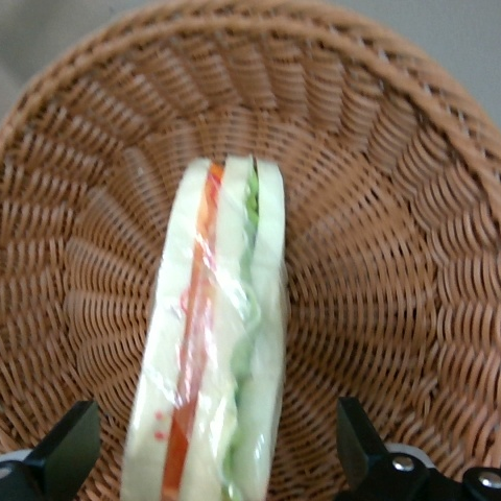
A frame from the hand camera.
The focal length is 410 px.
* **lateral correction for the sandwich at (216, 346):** right by 0.2 cm
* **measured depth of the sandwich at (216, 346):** 14.1 cm
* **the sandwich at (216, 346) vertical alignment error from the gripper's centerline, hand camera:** up by 2.5 cm
